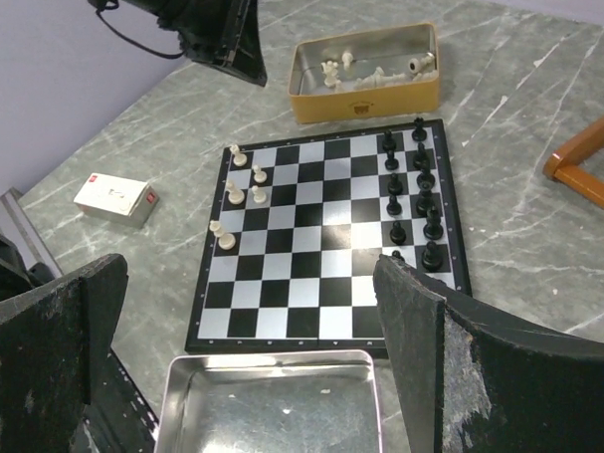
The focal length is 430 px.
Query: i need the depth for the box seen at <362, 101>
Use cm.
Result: The box seen at <362, 101> sits about 54.4 centimeters away.
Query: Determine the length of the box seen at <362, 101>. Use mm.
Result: I'd put the box seen at <362, 101> at 203 millimeters.
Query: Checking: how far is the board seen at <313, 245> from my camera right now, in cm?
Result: Estimated at 47.1 centimeters.
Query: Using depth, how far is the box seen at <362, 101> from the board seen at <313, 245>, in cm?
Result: That's roughly 20.3 centimeters.
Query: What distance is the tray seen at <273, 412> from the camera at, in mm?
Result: Around 403 millimeters.
